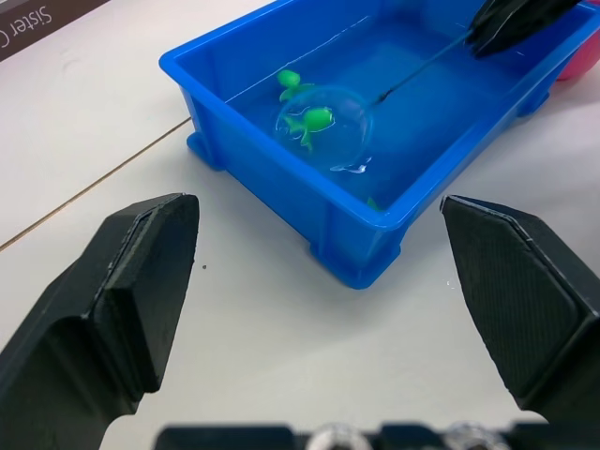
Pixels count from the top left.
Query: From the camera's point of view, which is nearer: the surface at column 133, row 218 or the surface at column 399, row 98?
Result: the surface at column 133, row 218
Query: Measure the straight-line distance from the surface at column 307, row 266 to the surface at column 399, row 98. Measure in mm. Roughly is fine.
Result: 166 millimeters
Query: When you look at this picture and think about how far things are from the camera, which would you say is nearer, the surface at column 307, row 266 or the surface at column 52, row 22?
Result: the surface at column 307, row 266
